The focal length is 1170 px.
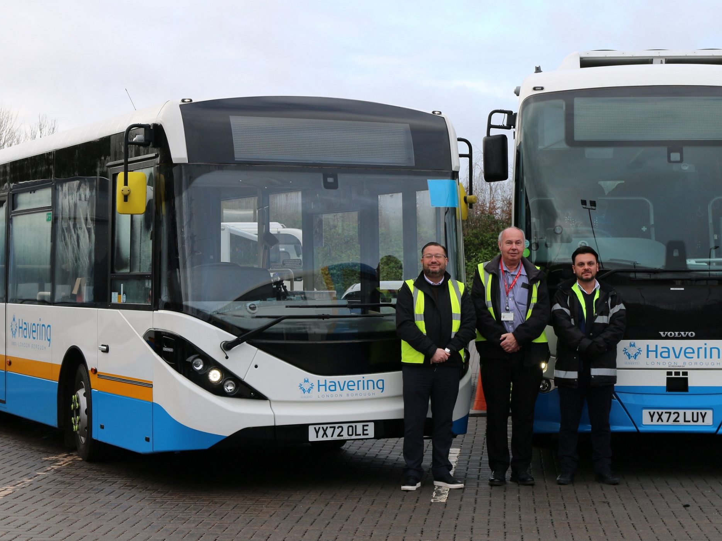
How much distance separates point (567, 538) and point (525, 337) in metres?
1.99

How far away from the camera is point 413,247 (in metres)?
8.87

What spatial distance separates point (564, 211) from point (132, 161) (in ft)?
11.0

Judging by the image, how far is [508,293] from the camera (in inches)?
342

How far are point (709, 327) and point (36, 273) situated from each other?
605 cm

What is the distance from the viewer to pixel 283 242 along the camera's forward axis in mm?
8418

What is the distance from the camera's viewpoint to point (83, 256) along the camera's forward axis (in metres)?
9.84

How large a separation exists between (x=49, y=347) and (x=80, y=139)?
1.89 m

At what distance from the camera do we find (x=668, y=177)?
899cm

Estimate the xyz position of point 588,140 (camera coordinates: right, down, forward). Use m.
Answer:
(1.79, -1.02, 9.14)

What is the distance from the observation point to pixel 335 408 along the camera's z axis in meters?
8.43

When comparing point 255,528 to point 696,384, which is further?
point 696,384

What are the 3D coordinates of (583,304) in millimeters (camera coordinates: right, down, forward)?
(1668, 257, 8713)

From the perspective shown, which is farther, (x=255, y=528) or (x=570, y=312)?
(x=570, y=312)

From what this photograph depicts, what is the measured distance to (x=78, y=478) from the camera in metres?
9.30

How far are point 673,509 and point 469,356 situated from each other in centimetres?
199

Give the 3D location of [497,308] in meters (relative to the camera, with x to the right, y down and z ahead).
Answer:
(1.02, 0.28, 8.67)

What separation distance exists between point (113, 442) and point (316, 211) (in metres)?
2.44

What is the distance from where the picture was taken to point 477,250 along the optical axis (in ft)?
101

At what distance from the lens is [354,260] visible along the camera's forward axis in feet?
28.3
